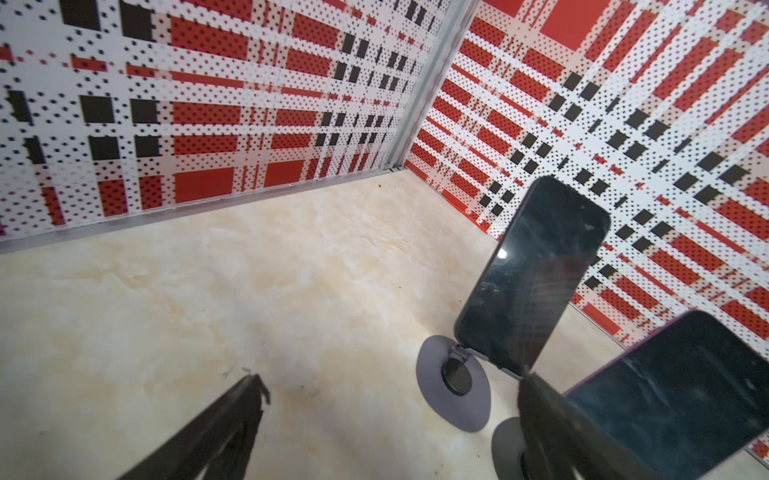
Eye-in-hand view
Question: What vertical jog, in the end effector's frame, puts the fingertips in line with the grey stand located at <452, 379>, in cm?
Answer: down: 14.6 cm

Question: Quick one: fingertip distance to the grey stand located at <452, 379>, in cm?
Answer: approximately 19.7 cm

